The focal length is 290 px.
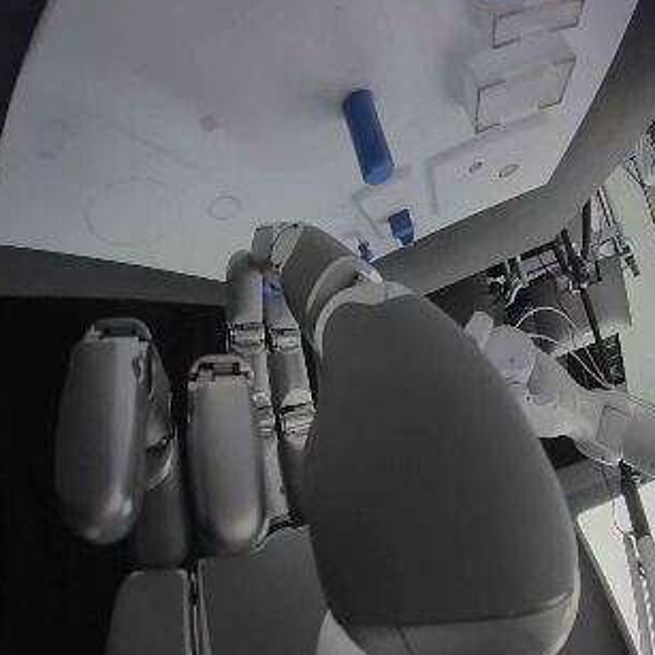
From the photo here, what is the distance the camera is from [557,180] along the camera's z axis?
0.30 m

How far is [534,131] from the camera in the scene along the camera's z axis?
7.12 inches

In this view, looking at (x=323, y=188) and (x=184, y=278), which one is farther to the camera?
(x=184, y=278)

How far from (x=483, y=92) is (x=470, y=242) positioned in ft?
1.21

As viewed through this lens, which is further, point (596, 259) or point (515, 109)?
point (596, 259)

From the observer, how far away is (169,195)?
143 mm

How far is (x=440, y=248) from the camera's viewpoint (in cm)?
44.5

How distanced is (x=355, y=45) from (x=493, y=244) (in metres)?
0.52

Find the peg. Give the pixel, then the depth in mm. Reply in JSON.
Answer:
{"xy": [368, 133], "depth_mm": 125}

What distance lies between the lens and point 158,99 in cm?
8.9

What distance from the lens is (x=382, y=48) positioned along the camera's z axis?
0.10 metres

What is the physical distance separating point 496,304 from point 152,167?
62.83 inches

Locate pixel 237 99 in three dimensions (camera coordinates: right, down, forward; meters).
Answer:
(-0.039, -0.078, 0.106)

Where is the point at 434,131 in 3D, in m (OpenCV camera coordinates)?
(0.074, -0.114, 0.179)

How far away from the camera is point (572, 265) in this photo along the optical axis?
0.68 m

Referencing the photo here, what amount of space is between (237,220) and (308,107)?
93 millimetres

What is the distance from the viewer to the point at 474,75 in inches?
4.87

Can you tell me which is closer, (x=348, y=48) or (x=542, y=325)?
(x=348, y=48)
